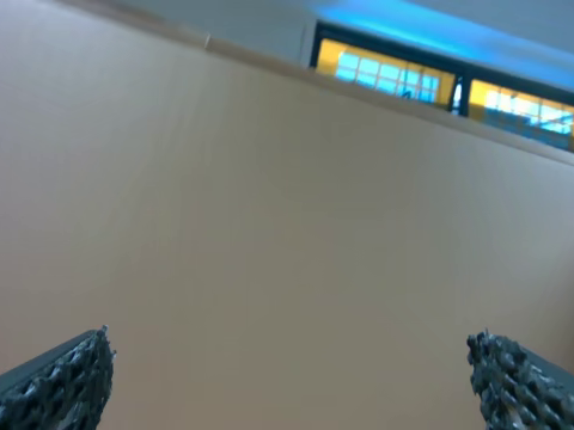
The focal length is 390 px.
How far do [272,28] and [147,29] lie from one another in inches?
44.09

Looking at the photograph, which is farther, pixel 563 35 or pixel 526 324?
pixel 563 35

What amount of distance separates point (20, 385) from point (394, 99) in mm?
815

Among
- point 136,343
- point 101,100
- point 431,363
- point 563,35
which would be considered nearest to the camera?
point 136,343

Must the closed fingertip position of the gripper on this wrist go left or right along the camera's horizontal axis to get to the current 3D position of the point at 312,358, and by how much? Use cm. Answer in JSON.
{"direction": "right", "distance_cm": 4.2}

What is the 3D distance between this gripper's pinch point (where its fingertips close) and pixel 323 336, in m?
0.607

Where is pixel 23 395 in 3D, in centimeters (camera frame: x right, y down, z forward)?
(-4.5, 3.1, 6.8)

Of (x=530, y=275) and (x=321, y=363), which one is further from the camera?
(x=530, y=275)

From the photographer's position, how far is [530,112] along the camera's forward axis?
216.4cm

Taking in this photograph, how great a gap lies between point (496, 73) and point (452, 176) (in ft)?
5.331

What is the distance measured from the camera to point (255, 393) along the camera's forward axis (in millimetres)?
634

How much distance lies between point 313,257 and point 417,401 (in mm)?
324

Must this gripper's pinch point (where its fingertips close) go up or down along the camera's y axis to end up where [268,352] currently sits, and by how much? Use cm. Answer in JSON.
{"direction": "down", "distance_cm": 19.6}

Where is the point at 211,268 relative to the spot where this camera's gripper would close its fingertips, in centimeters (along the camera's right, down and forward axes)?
(-12.8, 5.4, 55.5)

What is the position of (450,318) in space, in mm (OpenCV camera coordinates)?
(313, 198, 729)

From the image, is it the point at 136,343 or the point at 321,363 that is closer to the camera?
the point at 136,343

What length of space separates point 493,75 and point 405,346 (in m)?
1.900

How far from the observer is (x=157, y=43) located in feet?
2.283

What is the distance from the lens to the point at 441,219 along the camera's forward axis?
2.495 feet

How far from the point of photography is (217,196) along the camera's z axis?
26.43 inches

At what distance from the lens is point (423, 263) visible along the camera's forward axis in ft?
2.414

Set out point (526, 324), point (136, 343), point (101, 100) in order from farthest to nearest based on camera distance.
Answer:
point (526, 324), point (101, 100), point (136, 343)

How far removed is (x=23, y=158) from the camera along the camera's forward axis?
615 mm

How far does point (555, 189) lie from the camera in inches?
32.91

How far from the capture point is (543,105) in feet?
7.150

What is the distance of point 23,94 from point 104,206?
0.723 ft

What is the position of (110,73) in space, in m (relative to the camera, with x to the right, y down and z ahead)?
(-0.299, -0.241, 0.668)
